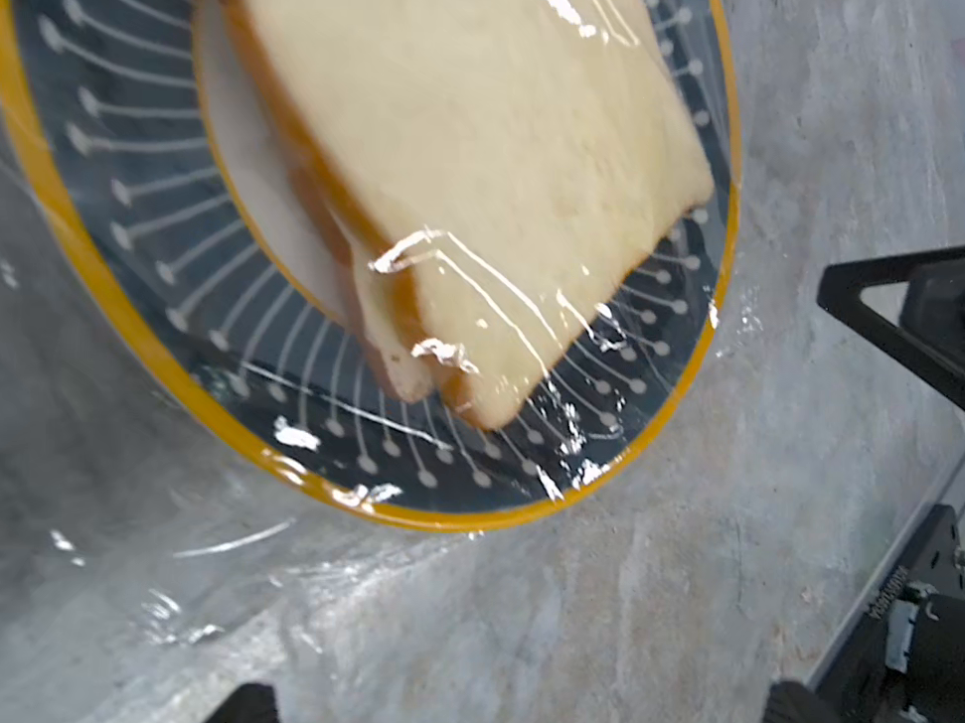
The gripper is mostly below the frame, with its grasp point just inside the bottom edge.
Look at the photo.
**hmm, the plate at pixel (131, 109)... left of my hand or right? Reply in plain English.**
Going by the photo, left.

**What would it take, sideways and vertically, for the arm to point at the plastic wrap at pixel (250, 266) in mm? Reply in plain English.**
54 millimetres to the left and 38 millimetres up, then it's aligned.

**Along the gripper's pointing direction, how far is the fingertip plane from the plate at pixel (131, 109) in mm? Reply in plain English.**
About 58 millimetres.

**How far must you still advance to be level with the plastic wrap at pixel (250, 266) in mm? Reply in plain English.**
Around 61 millimetres forward.

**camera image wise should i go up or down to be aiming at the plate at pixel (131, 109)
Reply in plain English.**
Up from the camera's view.

